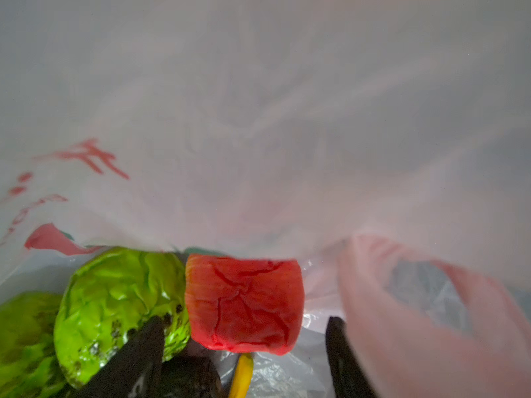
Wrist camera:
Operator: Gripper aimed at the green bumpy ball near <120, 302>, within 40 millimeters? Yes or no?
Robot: No
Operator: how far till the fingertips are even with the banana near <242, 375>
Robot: ~24 millimeters
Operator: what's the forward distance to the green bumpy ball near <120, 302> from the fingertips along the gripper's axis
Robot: ~15 millimeters
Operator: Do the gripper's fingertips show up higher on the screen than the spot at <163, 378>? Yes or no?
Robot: Yes
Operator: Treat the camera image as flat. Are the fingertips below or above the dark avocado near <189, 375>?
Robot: Above
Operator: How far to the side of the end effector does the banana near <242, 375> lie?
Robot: 5 millimeters to the left
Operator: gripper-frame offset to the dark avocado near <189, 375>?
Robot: 37 millimeters to the left / 64 millimeters down / 15 millimeters forward
